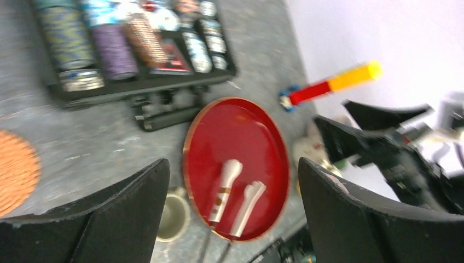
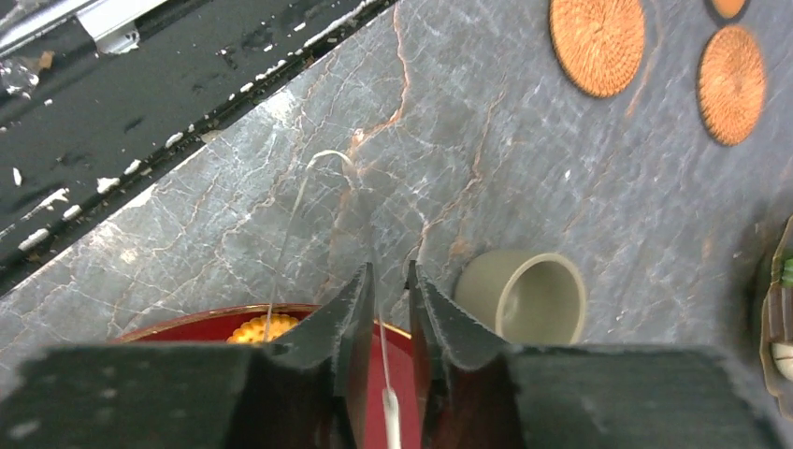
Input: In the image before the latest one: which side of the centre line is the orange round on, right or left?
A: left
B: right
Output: A
